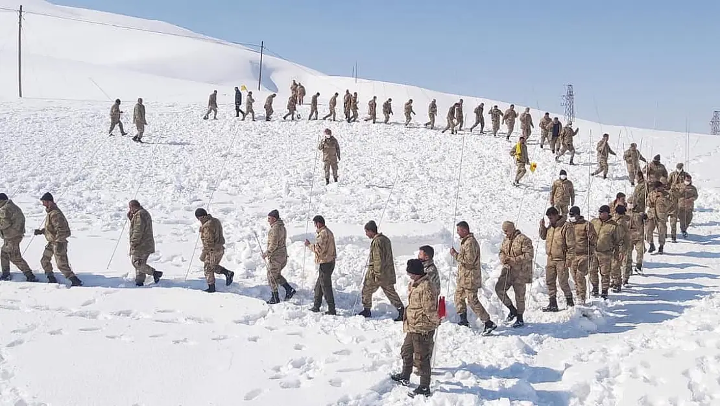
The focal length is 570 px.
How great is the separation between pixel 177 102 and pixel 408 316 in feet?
102

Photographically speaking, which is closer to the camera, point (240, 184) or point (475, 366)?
point (475, 366)

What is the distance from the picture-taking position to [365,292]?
888 centimetres

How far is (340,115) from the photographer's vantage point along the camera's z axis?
33219 mm

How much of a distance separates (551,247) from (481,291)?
1.38m

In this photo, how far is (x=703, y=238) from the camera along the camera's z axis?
1505 cm

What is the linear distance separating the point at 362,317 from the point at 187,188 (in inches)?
375

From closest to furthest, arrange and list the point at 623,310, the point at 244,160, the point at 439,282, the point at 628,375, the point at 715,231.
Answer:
1. the point at 628,375
2. the point at 439,282
3. the point at 623,310
4. the point at 715,231
5. the point at 244,160

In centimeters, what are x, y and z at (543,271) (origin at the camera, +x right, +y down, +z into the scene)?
(366, 137, 1135)

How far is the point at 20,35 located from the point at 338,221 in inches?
1336

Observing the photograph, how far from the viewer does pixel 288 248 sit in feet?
38.2

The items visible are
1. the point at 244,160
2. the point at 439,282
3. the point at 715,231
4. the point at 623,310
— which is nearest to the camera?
the point at 439,282

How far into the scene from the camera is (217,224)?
9.75 m

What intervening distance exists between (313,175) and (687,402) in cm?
1213

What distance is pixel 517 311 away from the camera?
8.87 metres

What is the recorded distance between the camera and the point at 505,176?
65.9ft

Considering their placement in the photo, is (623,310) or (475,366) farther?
(623,310)

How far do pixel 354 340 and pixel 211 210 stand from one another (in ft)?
25.8

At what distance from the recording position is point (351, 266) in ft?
35.7

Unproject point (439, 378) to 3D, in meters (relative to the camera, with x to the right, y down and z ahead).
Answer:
(0.96, 2.12, 6.89)

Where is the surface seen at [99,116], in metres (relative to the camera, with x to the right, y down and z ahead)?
(-12.43, -4.12, 27.16)

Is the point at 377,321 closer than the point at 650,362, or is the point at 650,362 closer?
the point at 650,362

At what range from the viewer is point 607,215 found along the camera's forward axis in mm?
10133
